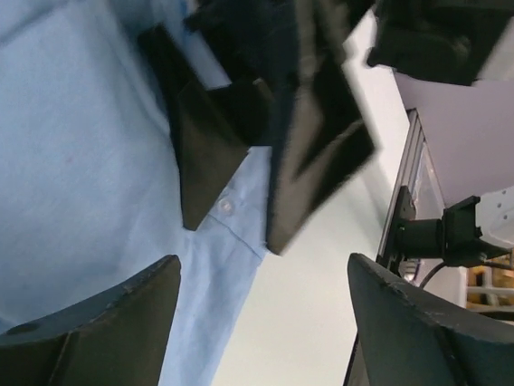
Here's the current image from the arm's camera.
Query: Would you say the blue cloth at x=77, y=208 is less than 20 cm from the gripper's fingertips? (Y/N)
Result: Y
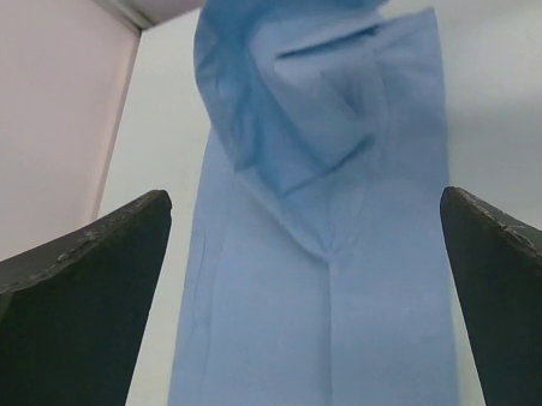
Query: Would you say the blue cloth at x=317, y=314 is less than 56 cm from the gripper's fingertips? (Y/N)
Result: Y
